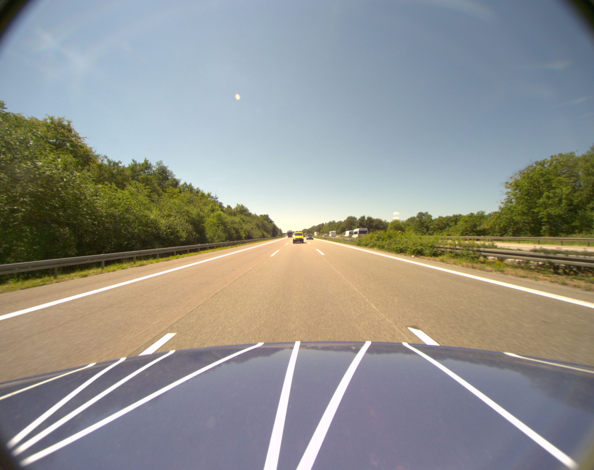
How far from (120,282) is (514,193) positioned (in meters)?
54.1

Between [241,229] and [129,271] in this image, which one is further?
[241,229]

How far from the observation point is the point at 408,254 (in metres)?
13.8

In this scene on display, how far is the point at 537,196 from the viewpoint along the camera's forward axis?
2993 centimetres

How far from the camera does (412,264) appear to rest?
10.4 m

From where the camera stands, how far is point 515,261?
7.76 meters

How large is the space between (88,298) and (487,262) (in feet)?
48.2

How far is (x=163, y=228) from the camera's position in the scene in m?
21.7

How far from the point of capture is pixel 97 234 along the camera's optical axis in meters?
16.9

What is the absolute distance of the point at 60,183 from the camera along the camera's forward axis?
38.1 feet

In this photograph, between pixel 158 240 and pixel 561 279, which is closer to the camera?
pixel 561 279

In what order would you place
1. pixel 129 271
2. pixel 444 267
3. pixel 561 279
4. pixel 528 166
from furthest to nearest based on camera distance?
pixel 528 166
pixel 129 271
pixel 444 267
pixel 561 279

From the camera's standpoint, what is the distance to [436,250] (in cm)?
1212

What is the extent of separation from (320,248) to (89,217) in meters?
19.3

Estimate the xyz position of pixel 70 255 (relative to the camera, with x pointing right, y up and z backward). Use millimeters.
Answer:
(-14711, -1195, -13508)

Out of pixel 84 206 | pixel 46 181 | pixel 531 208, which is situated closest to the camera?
pixel 46 181

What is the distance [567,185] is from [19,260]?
50.8m

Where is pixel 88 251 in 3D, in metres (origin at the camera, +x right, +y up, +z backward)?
(-16.72, -1.10, -16.66)

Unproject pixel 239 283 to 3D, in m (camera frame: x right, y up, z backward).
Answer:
(-2.07, -1.61, -7.34)

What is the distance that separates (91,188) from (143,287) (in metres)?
11.4

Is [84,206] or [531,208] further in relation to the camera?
[531,208]

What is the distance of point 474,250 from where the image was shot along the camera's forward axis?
950cm

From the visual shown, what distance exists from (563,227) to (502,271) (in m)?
32.3
